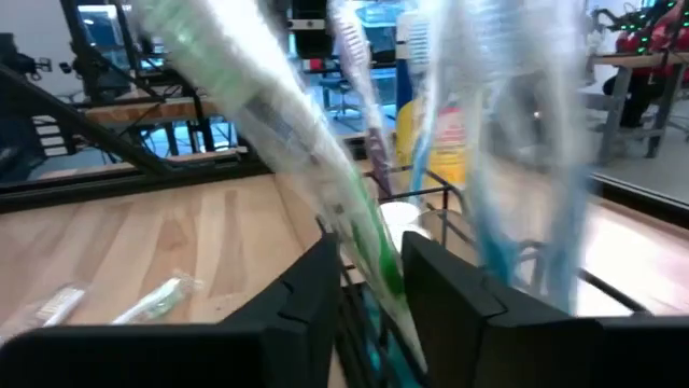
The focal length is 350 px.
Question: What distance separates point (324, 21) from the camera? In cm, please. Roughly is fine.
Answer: 35 centimetres

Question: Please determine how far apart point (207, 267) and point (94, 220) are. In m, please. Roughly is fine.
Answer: 0.21 metres

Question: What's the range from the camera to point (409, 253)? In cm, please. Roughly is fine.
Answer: 10 centimetres

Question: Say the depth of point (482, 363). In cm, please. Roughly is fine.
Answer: 6 centimetres

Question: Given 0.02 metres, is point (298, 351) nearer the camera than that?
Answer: no

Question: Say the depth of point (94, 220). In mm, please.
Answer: 418 millimetres

